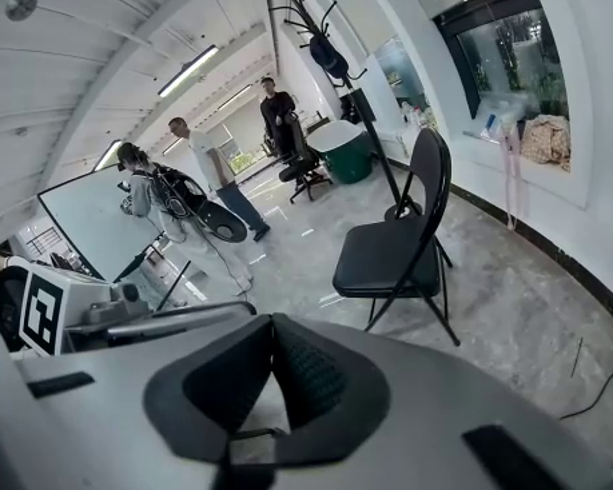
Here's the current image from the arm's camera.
What distance separates point (104, 132) from the camera? Round it. Reply in plain English. The camera is 2.2 metres from point (104, 132).
What's the depth of point (331, 207) in this frame? Round it. Reply in plain English. Roughly 2.3 metres.
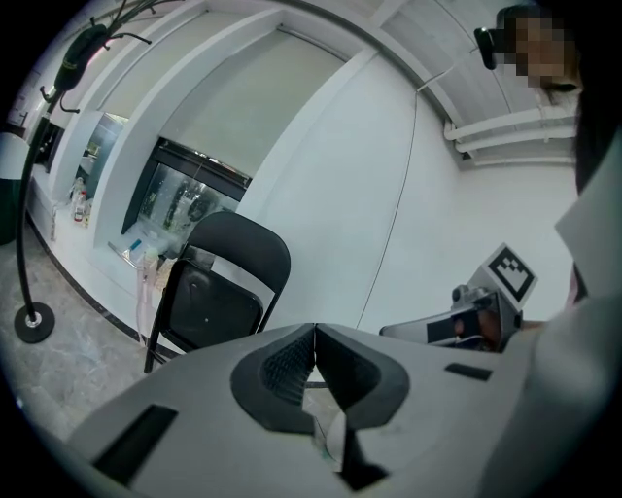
What distance separates point (267, 288) from the camera? Round it. Reply in plain English. The camera is 0.7 metres from point (267, 288).
What's the depth of point (309, 226) in this frame? Round it. Reply in plain English. Roughly 0.7 metres.
